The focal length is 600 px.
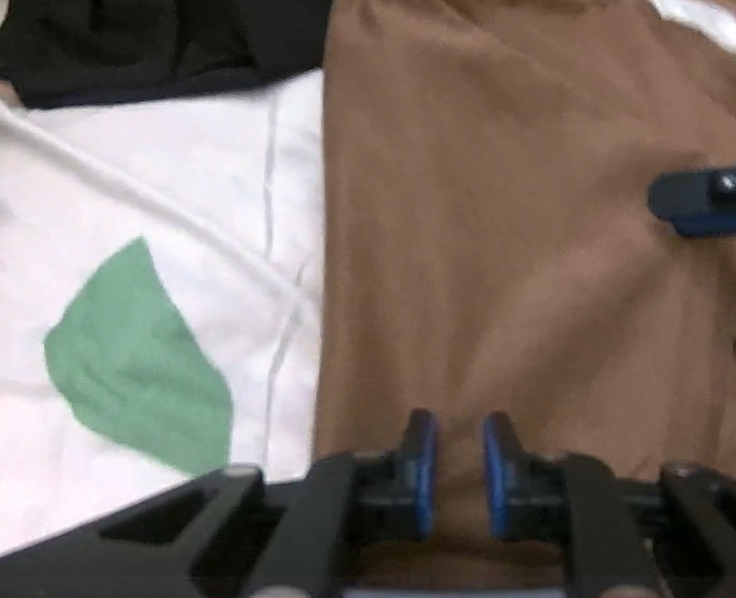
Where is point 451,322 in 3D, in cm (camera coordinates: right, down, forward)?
(2.3, 0.7, 16.6)

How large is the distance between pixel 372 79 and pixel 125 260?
106mm

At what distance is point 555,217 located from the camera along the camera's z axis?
0.194 metres

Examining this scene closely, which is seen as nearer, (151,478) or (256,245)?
(151,478)

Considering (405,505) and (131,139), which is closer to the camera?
(405,505)

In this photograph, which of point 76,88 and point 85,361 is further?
point 76,88

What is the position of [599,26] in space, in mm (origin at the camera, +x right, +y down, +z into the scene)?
(112, -136, 259)

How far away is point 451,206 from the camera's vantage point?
0.188 meters

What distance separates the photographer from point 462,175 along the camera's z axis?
0.195 metres

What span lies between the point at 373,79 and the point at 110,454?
0.496 ft

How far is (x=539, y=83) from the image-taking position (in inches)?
8.71

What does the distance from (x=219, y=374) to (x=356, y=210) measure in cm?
6.3

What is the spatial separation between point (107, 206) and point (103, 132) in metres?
0.033

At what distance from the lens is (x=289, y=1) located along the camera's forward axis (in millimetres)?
228

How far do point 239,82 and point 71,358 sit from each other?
0.403ft

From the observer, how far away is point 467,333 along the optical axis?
0.165 m

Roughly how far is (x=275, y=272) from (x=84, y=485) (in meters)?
0.088

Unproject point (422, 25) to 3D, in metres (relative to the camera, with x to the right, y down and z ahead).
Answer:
(0.020, -0.109, 0.220)

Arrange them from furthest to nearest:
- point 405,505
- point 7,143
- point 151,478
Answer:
point 7,143
point 151,478
point 405,505

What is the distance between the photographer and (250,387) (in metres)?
0.169

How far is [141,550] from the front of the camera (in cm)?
6.9

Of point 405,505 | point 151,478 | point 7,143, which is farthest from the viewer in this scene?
point 7,143

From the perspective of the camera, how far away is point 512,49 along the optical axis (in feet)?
0.747
